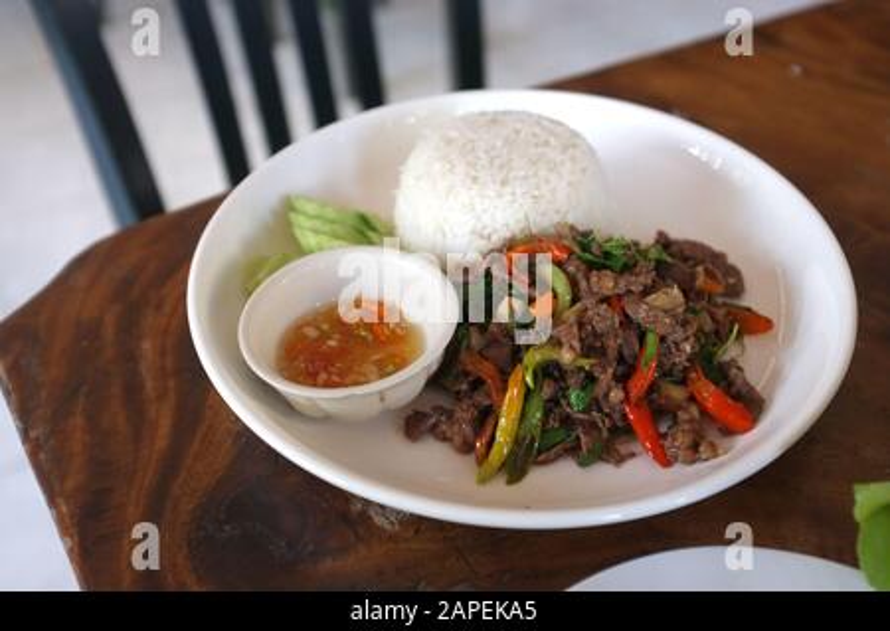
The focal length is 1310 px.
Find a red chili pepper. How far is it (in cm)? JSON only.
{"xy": [718, 402], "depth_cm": 48.3}
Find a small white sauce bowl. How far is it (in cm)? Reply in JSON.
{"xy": [347, 285], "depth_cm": 53.4}
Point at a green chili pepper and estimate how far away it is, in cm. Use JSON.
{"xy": [505, 426], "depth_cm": 48.1}
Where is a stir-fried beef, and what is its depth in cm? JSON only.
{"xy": [612, 359], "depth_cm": 49.0}
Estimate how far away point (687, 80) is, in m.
0.668
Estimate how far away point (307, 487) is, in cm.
47.1
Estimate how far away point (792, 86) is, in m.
0.660
